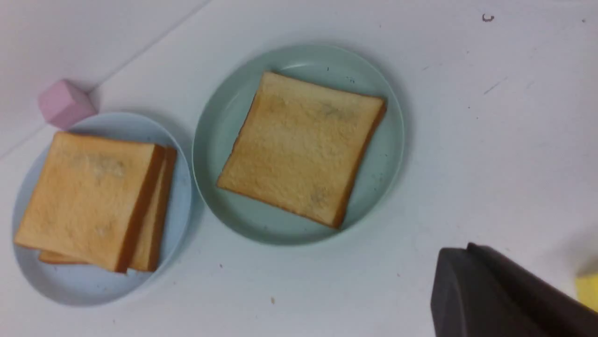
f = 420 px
Input: Seen from the camera, which is farther off, pixel x=292, y=197 or pixel x=453, y=316?
Output: pixel x=292, y=197
Input: distance from camera to pixel x=221, y=120? I need it in mm.
Output: 400
Input: Nearer to camera: pixel x=195, y=304, or pixel x=187, y=48?
Output: pixel x=195, y=304
Input: Range to pixel x=242, y=295? I need it in mm.
Output: 357
Input: What's the camera's distance to pixel x=345, y=136? I need it in mm.
Output: 349
Input: Pixel x=345, y=136 is how far from pixel x=195, y=304? I need it in mm.
Output: 192
